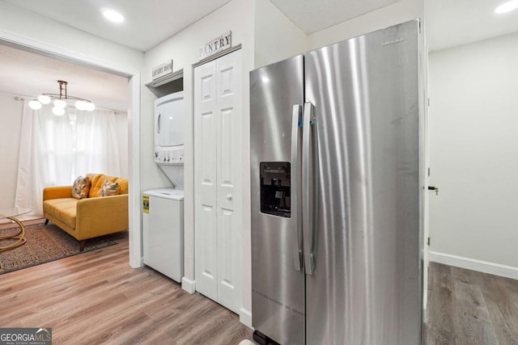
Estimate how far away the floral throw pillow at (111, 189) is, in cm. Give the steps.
Edges: (100, 189), (119, 189)
True span ≈ 30.6 cm
Span in pixels = 119 - 100 = 19 px
Focal length ≈ 230 px
Depth = focal length · true span / span in pixels = 230 · 30.6 / 19 = 370.4 cm
